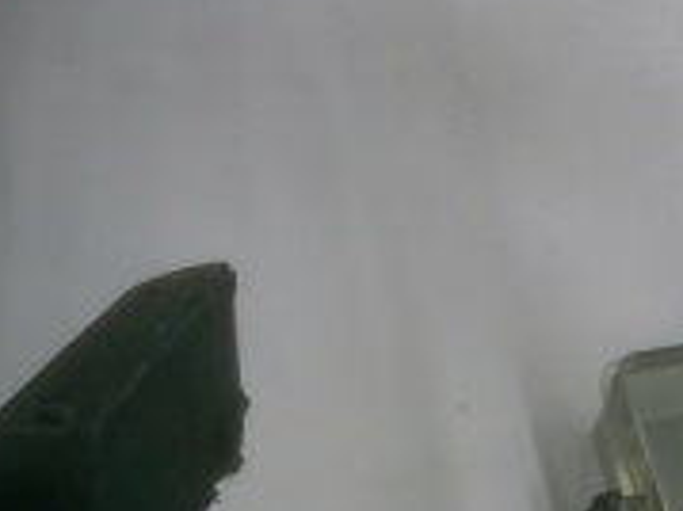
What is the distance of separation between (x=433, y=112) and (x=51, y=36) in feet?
0.437

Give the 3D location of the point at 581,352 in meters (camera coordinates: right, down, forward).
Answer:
(0.067, 0.027, 0.223)

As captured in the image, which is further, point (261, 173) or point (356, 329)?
point (261, 173)

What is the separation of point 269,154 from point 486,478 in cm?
12.1

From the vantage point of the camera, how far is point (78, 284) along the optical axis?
245 mm

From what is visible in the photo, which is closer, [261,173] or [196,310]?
[196,310]

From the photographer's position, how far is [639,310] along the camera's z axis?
0.750ft

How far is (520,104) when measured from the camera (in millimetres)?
271

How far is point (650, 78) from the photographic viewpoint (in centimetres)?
27.4

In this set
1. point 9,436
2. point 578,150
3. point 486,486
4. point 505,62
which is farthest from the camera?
point 505,62

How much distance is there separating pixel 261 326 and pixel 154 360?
0.158 m

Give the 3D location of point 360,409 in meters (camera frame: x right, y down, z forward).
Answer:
(0.006, 0.041, 0.219)

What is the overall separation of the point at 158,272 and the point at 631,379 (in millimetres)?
136

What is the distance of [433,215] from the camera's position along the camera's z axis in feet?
0.820

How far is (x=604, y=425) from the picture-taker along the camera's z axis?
0.607ft

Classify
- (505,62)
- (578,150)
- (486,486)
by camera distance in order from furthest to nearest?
(505,62)
(578,150)
(486,486)

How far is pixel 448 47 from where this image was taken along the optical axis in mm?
286

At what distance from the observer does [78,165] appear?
26.7 cm

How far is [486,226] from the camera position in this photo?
0.809ft

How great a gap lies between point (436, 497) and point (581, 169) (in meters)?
0.114

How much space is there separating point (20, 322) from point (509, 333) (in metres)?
0.134

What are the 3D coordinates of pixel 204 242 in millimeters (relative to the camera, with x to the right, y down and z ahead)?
(-39, -4, 250)

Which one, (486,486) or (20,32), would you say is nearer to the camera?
(486,486)
